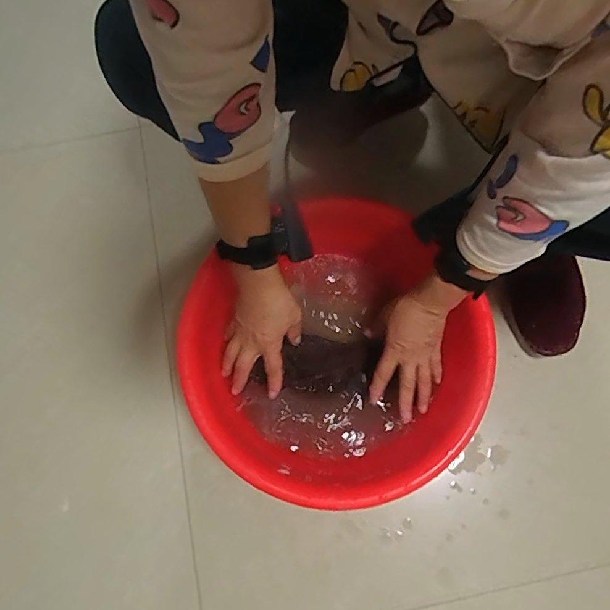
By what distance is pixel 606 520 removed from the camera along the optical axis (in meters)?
0.588

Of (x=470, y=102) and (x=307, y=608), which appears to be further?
(x=307, y=608)

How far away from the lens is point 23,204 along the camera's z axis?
71.9 centimetres

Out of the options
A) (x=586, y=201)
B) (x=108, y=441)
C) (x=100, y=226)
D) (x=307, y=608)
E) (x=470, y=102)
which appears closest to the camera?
(x=586, y=201)

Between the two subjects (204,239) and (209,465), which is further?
(204,239)

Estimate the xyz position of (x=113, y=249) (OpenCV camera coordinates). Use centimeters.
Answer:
(-31.2, -9.0, 70.0)

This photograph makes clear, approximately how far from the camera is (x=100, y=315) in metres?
0.672

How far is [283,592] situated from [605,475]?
18.45 inches

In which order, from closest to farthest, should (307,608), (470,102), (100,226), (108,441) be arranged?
(470,102) → (307,608) → (108,441) → (100,226)

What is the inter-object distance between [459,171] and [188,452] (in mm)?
596

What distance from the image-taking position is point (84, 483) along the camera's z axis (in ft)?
2.040

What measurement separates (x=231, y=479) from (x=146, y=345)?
0.233 m

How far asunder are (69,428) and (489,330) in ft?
1.973

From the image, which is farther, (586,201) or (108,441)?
(108,441)

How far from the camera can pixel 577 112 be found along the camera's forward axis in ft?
0.942

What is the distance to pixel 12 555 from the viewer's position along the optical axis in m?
0.600

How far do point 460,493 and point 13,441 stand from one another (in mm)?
644

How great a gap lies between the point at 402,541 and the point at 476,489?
0.402 ft

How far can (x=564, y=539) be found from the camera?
580mm

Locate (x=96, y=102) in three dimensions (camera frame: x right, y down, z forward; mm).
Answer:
(-454, -441, 937)

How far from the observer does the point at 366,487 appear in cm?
47.2

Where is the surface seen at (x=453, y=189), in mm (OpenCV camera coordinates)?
(241, -188, 699)

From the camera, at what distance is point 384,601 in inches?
21.92
